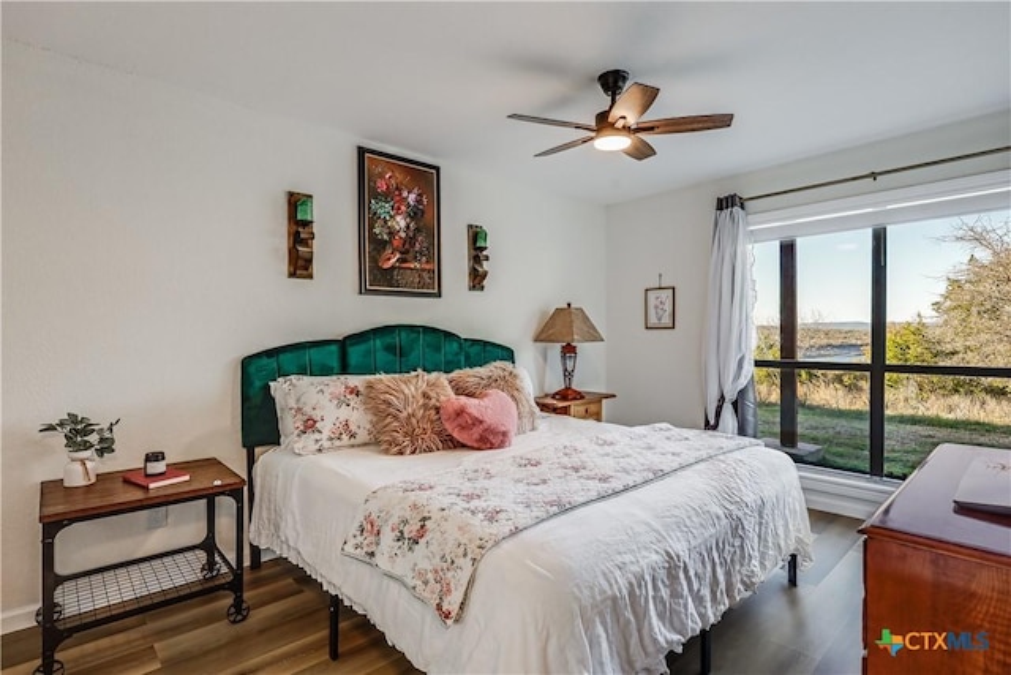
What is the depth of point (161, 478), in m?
2.232
